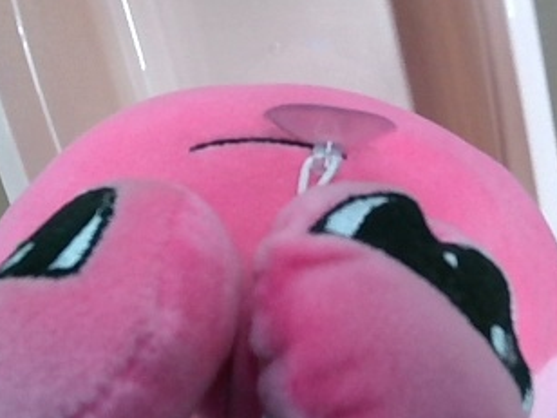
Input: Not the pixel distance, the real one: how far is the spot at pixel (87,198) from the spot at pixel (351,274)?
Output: 4.9 cm.
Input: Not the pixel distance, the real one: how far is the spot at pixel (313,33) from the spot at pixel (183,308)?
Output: 34.0 cm.
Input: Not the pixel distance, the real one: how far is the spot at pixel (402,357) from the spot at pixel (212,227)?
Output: 4.1 cm.
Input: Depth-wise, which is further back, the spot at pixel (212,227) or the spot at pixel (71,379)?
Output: The spot at pixel (212,227).
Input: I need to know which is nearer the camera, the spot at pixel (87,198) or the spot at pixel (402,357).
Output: The spot at pixel (402,357).
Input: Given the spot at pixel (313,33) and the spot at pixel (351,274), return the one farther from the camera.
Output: The spot at pixel (313,33).
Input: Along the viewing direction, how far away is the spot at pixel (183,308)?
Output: 10.6 cm.
